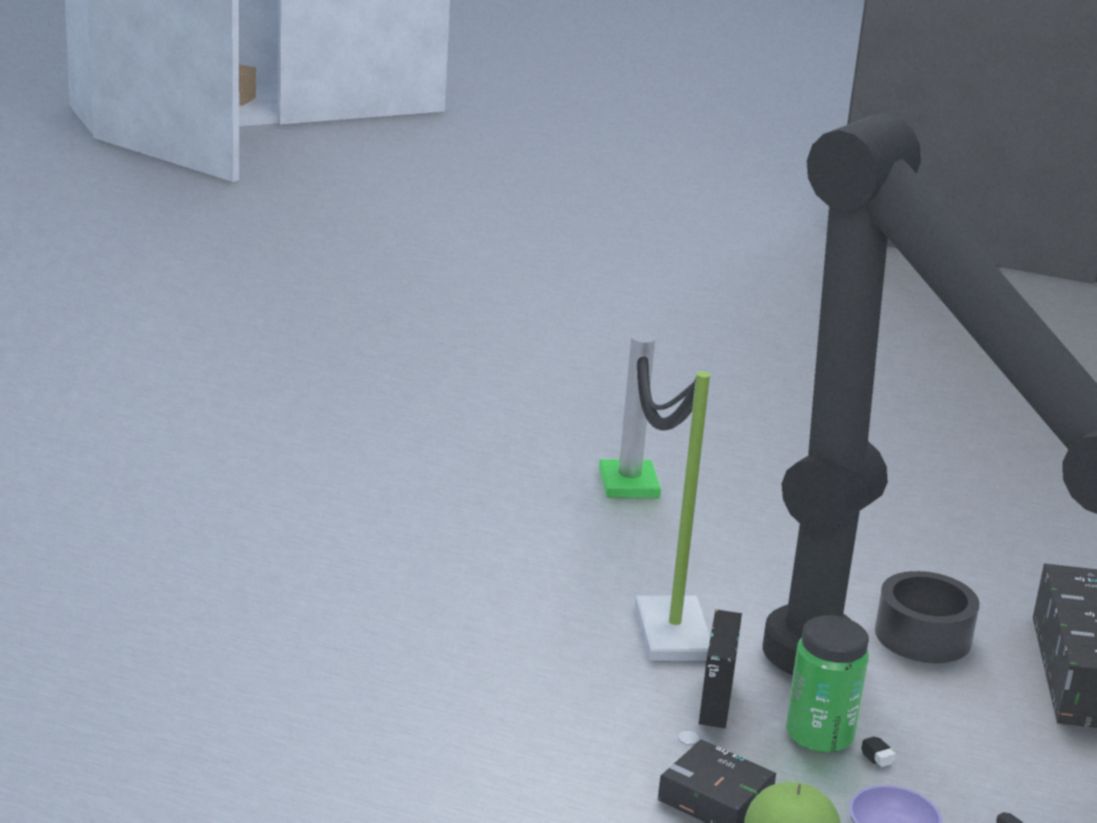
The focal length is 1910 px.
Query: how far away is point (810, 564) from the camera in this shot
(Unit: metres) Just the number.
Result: 1.84
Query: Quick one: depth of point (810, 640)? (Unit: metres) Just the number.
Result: 1.73
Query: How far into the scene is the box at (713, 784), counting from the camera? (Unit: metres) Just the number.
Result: 1.67
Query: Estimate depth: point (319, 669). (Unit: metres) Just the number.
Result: 1.83
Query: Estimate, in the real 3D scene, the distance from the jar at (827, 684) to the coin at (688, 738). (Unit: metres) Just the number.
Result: 0.14
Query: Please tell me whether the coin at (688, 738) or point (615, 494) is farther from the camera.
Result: point (615, 494)
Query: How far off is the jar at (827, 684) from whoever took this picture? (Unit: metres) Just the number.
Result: 1.73
